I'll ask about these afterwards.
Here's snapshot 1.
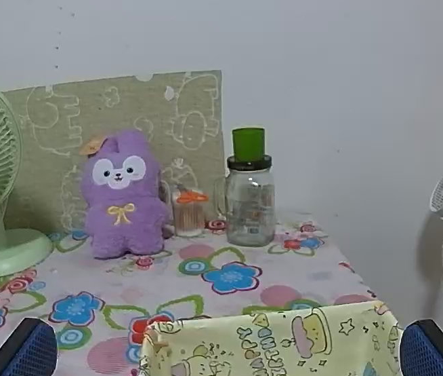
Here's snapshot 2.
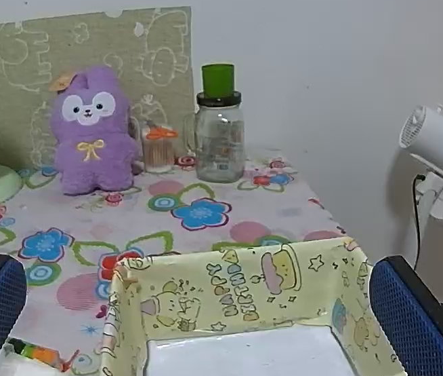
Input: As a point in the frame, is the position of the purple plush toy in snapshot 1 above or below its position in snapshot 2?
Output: Below.
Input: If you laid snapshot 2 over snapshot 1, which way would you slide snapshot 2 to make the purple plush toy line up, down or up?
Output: Down.
